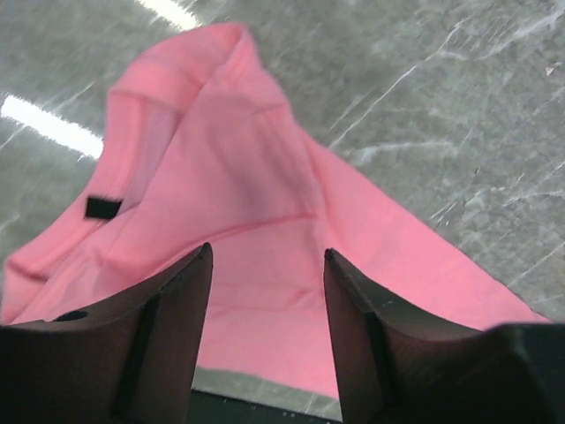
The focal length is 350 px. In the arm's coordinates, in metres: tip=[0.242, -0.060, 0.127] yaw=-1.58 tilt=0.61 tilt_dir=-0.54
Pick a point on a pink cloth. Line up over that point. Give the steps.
Pink cloth: at (208, 158)
Going straight down, the gripper lands at: (221, 184)
Gap right in the picture ≈ -0.008 m
Gap up in the picture ≈ 0.020 m
Picture right, in the arm's axes = (cos(yaw), sin(yaw)) = (cos(-1.58), sin(-1.58)) = (-0.009, -1.000)
Picture up, in the arm's axes = (-sin(yaw), cos(yaw)) = (1.000, -0.009)
Move = gap right × picture right + gap up × picture up = -0.008 × (-0.009, -1.000) + 0.020 × (1.000, -0.009) = (0.020, 0.008) m
Target = tip + move = (0.242, -0.060) + (0.020, 0.008) = (0.262, -0.052) m
Distance to move = √(0.020² + 0.008²) = 0.022 m
Lined up to begin with (within 0.02 m)? 0.022 ≥ 0.02, so no
